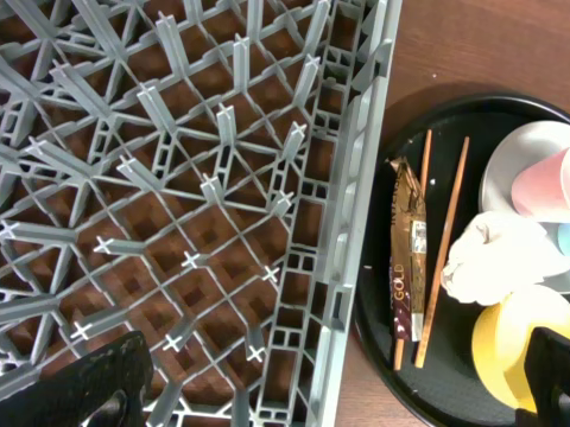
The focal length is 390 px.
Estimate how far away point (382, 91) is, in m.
0.290
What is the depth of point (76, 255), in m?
0.306
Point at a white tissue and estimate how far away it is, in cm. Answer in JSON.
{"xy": [500, 254], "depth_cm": 35.3}
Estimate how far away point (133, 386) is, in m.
0.087
